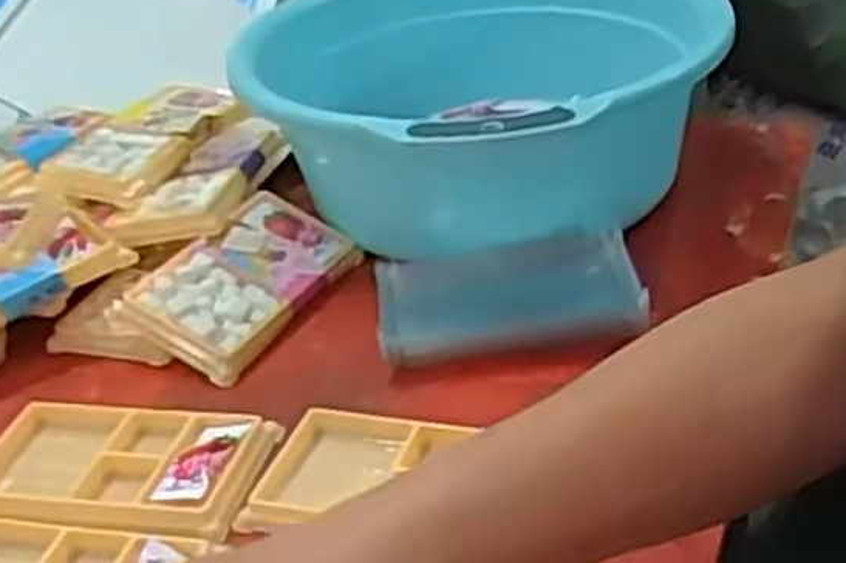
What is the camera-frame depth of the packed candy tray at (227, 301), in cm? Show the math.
Edge pixels: (169, 356), (314, 216)
Real span across the line of sight ≈ 11.6 cm
Span in the image = √((314 - 169)² + (356 - 216)²) = 202 px
Focal length ≈ 1100 px
Distance = focal length · real span / span in the image = 1100 · 11.6 / 202 = 63.2 cm
